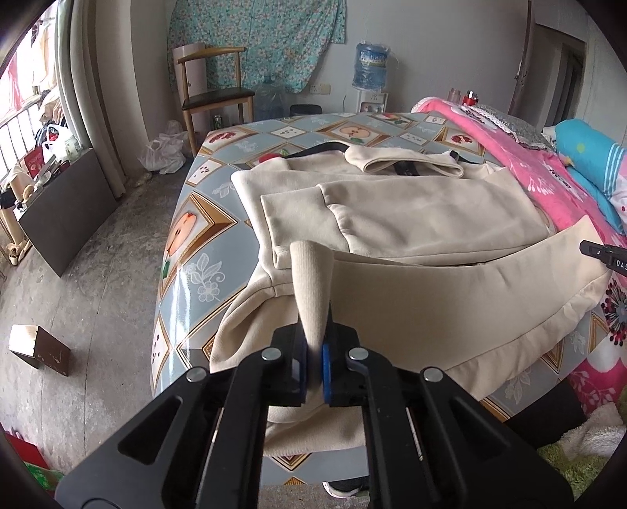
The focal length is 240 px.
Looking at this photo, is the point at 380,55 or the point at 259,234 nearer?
the point at 259,234

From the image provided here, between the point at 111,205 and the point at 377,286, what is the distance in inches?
57.82

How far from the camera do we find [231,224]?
264 millimetres

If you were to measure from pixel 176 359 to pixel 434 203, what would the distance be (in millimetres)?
343

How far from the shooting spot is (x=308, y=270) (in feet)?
0.343

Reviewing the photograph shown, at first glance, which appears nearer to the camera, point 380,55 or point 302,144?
point 302,144

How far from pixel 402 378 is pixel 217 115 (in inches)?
78.44

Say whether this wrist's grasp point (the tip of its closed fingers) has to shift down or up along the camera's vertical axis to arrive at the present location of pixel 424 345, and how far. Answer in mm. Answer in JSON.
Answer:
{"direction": "down", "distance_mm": 35}

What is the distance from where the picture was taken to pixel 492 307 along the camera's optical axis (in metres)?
0.177

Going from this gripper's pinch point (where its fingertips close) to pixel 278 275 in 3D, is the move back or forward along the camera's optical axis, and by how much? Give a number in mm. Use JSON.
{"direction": "forward", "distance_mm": 58}

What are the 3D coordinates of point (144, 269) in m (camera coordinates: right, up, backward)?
(-0.672, -0.080, -0.780)

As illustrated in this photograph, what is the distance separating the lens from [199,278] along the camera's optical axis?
0.216 m

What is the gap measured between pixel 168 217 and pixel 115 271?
0.370 meters

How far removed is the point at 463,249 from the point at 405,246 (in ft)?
0.213

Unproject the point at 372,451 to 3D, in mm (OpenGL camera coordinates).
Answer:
(15, -50, -43)

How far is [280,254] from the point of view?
19.7 centimetres

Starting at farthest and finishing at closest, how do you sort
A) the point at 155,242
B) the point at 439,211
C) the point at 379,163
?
1. the point at 155,242
2. the point at 379,163
3. the point at 439,211

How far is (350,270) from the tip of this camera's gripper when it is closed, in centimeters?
3.9

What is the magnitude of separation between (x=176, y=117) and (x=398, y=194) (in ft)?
6.042

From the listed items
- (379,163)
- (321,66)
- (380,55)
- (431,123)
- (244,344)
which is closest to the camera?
(244,344)

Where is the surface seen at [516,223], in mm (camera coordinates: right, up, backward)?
(290, 37, -253)

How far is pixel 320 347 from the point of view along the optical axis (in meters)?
0.089

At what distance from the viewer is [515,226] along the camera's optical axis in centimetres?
24.8

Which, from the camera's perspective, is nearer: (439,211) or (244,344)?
(244,344)

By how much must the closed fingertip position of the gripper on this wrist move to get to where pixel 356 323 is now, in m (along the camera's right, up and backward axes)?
(0.026, -0.012, -0.014)

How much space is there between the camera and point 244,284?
21.1 centimetres

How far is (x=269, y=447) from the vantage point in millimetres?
119
